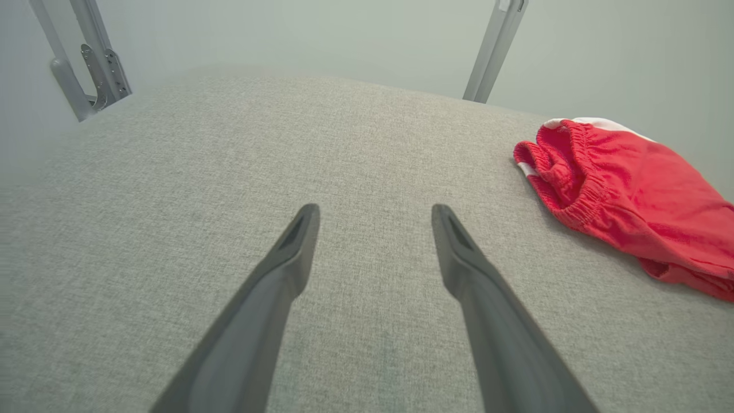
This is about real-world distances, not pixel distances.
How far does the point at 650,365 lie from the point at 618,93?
0.80m

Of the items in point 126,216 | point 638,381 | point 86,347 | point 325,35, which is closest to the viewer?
point 86,347

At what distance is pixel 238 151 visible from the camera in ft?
0.80

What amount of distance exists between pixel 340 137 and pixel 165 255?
0.17 meters

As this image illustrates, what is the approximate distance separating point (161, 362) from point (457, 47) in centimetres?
75.4

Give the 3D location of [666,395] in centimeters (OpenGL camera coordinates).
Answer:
(17.0, -11.6, -14.6)

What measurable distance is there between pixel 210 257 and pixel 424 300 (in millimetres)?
134

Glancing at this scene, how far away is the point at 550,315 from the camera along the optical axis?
0.559ft

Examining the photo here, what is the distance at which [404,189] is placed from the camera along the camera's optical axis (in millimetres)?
233

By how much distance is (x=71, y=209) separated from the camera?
183 mm

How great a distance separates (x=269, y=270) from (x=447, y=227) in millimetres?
56

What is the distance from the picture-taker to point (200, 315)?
14.8 centimetres

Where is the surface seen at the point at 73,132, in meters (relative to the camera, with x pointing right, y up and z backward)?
(-0.291, 0.060, -0.259)

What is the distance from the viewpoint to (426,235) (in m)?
0.20

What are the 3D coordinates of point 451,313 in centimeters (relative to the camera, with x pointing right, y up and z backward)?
(4.9, -7.1, -16.5)

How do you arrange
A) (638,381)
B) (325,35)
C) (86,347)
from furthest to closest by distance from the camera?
(325,35) → (638,381) → (86,347)

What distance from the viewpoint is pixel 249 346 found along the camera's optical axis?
0.197 feet

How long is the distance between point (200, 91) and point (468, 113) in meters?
0.34

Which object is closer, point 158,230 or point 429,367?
point 429,367

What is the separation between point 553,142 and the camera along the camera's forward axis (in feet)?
0.88

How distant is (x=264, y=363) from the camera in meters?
0.06

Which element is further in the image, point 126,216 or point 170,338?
point 126,216
